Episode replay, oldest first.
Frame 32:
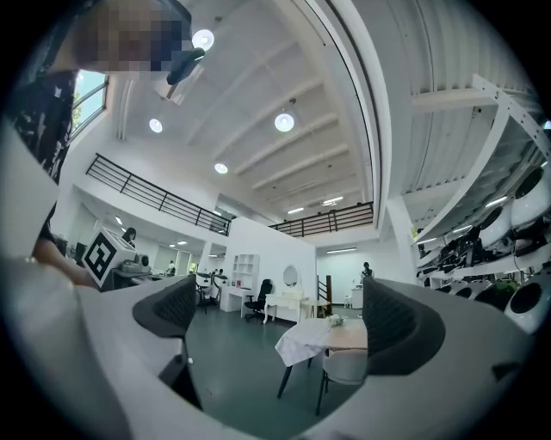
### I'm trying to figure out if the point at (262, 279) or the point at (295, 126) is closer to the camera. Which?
point at (262, 279)

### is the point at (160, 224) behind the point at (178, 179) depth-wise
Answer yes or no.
No.

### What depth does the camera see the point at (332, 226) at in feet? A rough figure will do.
15

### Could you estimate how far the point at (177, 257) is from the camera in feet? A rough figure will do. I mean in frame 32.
24

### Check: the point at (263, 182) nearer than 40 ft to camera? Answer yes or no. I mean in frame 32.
Yes.

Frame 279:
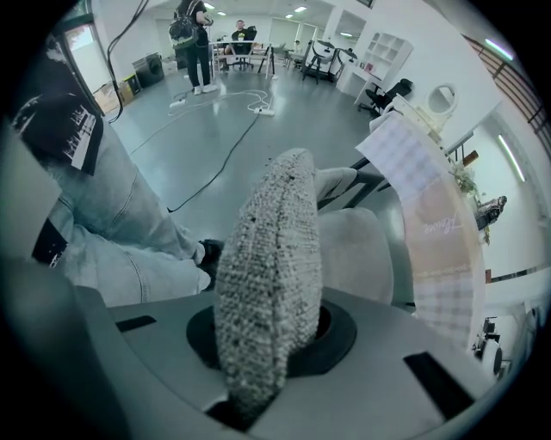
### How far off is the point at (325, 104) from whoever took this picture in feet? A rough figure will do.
6

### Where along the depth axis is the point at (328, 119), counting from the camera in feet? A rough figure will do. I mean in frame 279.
5

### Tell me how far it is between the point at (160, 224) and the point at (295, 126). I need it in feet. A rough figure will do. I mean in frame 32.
20

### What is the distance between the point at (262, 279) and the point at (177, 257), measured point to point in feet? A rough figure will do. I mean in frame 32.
24

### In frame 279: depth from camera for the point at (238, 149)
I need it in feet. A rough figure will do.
3

